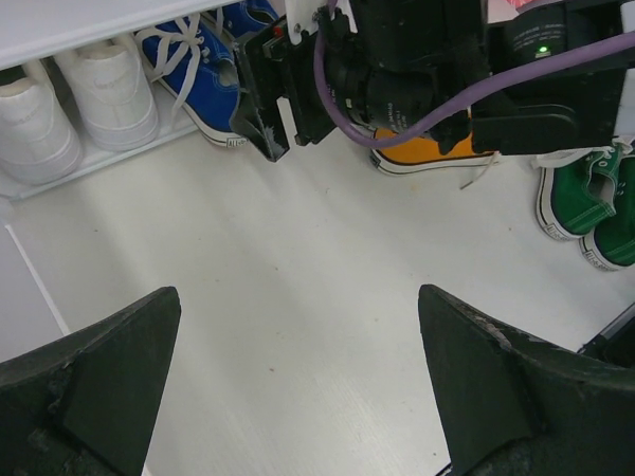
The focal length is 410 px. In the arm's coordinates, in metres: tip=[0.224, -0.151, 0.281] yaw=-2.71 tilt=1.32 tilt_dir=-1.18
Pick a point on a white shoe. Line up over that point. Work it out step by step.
White shoe: pixel (102, 71)
Spot straight below the gripper: (250, 379)
Offset right in the image: about -0.149 m
Offset up in the image: about 0.245 m
Image right, in the arm's axes = (cos(yaw), sin(yaw)) = (cos(-2.71), sin(-2.71)) = (-0.908, -0.418)
Image up, in the arm's axes = (-sin(yaw), cos(yaw)) = (0.418, -0.908)
Move = offset right * image right + offset up * image up = -0.149 * (-0.908, -0.418) + 0.245 * (0.418, -0.908) = (0.238, -0.160) m
Goal = tip + move = (0.224, -0.151) + (0.238, -0.160) = (0.462, -0.311) m
Length of the move = sqrt(0.238^2 + (-0.160)^2) = 0.287 m
Already lined up (within 0.02 m)? 0.287 >= 0.02, so no
